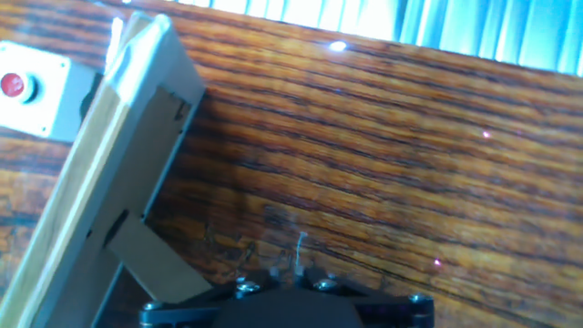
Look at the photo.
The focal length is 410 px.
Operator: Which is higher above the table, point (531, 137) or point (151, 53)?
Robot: Point (151, 53)
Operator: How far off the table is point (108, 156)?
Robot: Approximately 25 cm
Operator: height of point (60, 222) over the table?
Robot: Approximately 25 cm
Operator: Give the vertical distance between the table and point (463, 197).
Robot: Approximately 0 cm
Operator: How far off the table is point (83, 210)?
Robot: Approximately 25 cm
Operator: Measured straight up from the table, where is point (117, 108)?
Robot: Approximately 25 cm
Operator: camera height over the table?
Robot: Approximately 42 cm
